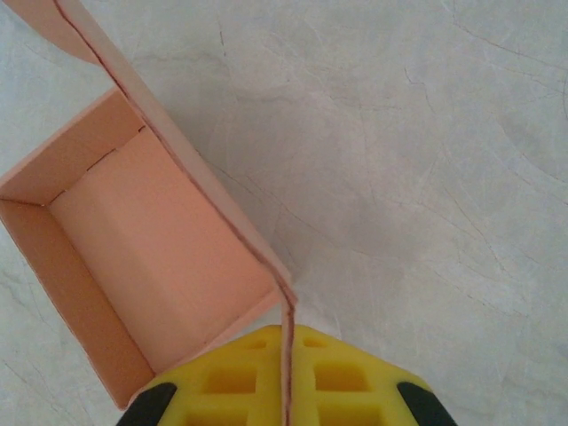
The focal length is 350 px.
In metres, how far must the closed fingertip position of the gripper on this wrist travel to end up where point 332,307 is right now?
0.127

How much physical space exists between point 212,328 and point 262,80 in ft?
0.534

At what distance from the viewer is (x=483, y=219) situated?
0.643 feet

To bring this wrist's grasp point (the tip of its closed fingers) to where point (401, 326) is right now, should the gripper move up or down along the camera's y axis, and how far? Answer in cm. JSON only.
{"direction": "down", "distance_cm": 3.1}

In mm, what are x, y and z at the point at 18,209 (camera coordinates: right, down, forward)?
(-167, -3, 220)

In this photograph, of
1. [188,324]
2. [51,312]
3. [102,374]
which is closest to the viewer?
[102,374]

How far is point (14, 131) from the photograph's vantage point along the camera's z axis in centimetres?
26.8

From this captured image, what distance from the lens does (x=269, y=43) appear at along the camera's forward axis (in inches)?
8.80

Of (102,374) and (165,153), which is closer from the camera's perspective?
(102,374)

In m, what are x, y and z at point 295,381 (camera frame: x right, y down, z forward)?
(0.003, 0.031, 0.064)

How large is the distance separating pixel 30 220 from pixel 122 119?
89 mm

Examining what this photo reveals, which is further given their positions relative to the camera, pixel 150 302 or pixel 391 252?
pixel 150 302

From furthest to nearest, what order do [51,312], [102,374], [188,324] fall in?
[51,312]
[188,324]
[102,374]

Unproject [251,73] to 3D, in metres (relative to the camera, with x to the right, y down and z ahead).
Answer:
(-0.018, -0.092, 0.226)

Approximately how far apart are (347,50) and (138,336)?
22.7 cm

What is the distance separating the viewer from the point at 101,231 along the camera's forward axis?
9.30 inches

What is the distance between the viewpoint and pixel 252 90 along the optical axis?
0.741ft

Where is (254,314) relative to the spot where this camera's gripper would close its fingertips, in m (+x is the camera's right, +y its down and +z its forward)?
(-0.017, 0.026, 0.120)

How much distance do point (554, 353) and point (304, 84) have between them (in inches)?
8.21

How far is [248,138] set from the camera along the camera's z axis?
0.742 feet

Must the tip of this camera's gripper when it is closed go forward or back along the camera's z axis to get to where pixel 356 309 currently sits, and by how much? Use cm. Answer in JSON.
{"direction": "forward", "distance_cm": 11.8}

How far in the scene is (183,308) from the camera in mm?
225

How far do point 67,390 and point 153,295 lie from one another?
0.110 meters

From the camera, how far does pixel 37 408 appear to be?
0.857 ft

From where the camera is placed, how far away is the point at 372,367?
0.069 metres

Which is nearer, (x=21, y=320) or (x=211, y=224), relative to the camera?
(x=211, y=224)

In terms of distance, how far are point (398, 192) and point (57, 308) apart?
21.0 centimetres
